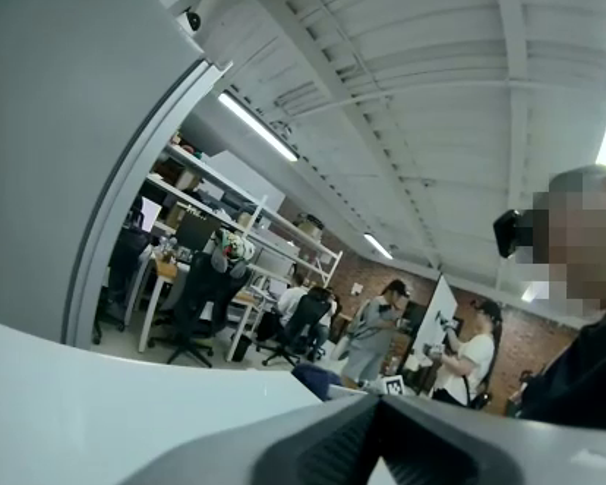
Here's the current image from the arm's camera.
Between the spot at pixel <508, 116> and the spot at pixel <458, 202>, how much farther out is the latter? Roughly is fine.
By about 118 cm.
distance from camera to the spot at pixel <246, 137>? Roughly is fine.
Approximately 320 cm.
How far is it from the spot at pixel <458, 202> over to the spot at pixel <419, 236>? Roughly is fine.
116 cm or so.
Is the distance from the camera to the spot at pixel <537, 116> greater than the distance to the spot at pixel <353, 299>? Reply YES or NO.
NO
